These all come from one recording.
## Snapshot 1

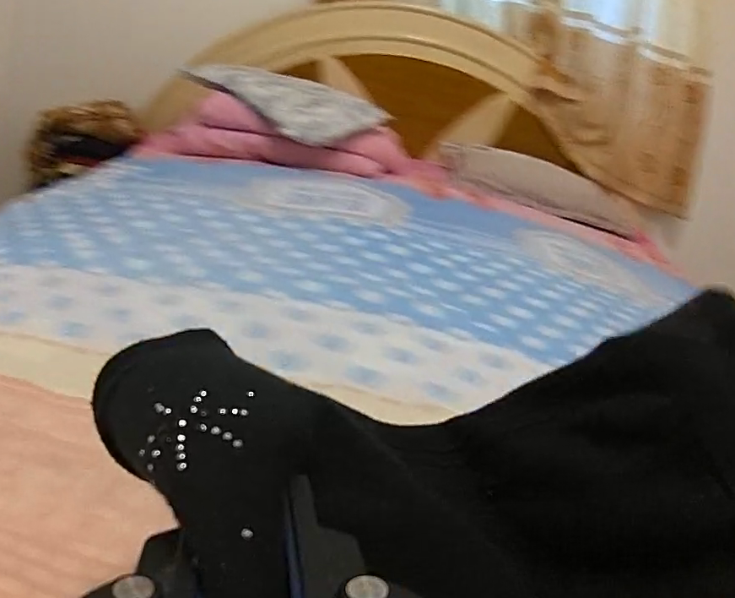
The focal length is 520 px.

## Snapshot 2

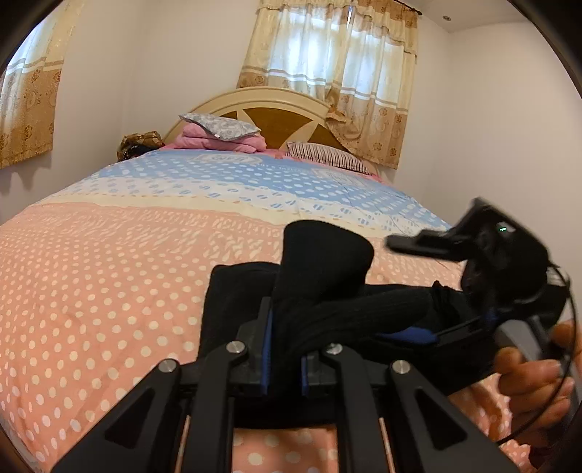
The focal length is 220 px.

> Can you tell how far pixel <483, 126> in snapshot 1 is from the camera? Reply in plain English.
Looks like 5.2 feet.
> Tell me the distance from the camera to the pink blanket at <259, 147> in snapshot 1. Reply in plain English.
About 3.8 feet from the camera.
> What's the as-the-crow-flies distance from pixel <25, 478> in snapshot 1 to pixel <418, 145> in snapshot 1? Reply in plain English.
It's about 5.0 feet.
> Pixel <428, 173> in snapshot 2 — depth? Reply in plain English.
About 5.5 feet from the camera.
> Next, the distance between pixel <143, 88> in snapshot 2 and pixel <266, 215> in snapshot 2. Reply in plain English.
That's roughly 6.2 feet.
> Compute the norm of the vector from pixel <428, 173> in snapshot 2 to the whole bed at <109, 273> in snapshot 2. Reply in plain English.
7.4 feet or so.
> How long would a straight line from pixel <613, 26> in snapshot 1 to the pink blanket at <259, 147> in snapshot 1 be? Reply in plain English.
Just about 4.3 feet.
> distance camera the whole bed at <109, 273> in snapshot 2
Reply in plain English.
Roughly 0.7 feet.
